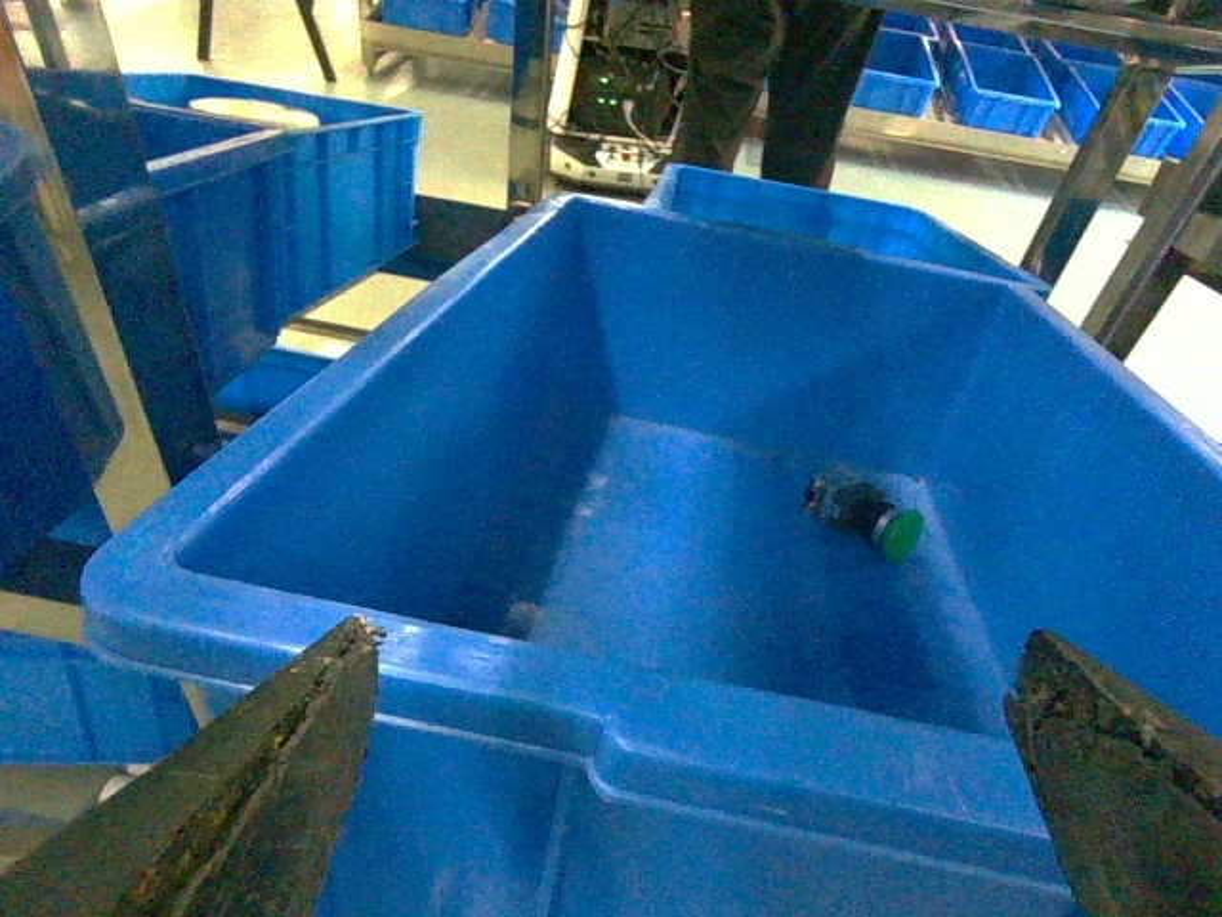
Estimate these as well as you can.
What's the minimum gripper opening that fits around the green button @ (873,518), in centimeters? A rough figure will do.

About 4 centimeters.

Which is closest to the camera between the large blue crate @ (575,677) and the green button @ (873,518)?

The large blue crate.

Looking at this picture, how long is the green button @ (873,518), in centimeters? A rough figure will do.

About 8 centimeters.

